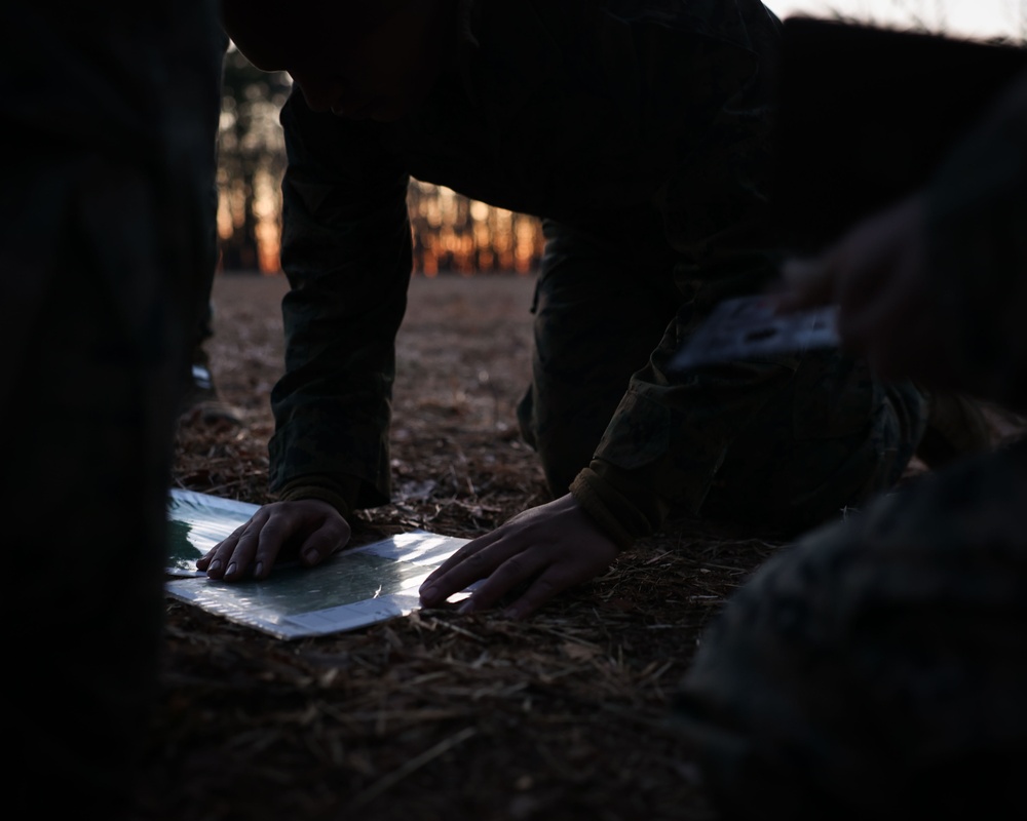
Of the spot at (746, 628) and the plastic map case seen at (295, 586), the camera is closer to the spot at (746, 628).
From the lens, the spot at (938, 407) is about 2.0 meters away.
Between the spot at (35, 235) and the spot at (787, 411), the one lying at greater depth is the spot at (787, 411).
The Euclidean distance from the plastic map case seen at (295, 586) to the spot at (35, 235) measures 0.6 meters.
